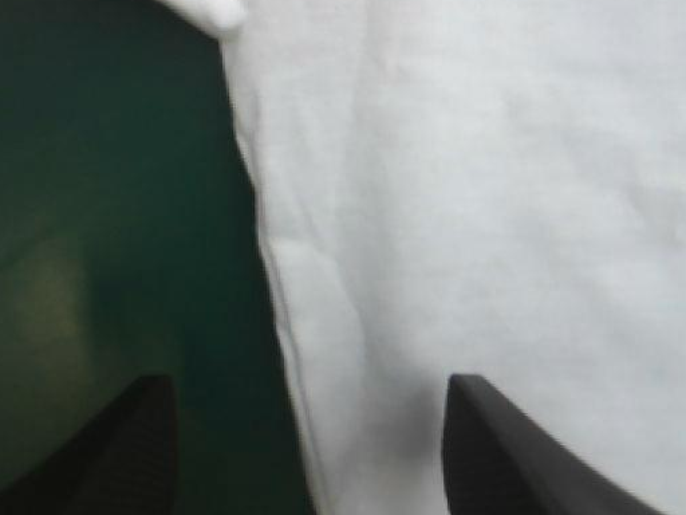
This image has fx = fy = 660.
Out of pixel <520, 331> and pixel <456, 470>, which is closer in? Pixel <456, 470>.
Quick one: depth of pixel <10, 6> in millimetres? 124 mm.
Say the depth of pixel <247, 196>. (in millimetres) 132 mm.
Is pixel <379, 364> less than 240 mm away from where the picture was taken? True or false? True.
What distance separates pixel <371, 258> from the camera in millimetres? 130 mm.
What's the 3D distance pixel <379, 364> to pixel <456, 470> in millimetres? 30 mm.
